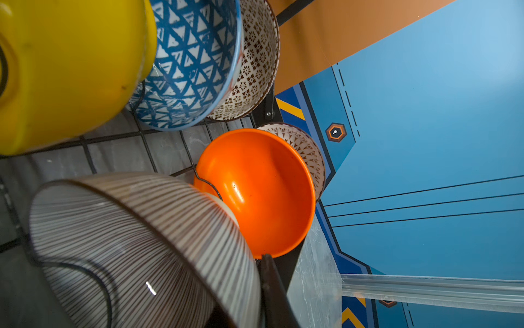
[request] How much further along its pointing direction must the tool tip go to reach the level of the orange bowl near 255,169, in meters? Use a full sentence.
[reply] In the gripper's forward direction, the gap from the tips to the orange bowl near 255,169 measures 0.100 m.
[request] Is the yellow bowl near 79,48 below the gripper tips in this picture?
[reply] No.
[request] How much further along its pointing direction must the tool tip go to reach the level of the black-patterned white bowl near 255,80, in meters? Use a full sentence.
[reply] In the gripper's forward direction, the gap from the tips to the black-patterned white bowl near 255,80 measures 0.134 m.
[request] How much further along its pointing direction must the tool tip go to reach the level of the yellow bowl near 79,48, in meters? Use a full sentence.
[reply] In the gripper's forward direction, the gap from the tips to the yellow bowl near 79,48 measures 0.006 m.
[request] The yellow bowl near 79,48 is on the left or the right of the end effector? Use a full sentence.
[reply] To grasp the yellow bowl near 79,48, the jaws have to slide left.
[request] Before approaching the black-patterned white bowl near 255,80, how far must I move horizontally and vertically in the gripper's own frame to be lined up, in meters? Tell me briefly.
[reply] Shift 0.003 m to the left and 0.073 m up.
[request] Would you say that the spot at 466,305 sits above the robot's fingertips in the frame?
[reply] No.
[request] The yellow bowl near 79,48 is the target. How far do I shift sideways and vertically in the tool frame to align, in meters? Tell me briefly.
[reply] Move 0.059 m to the left and 0.092 m up.
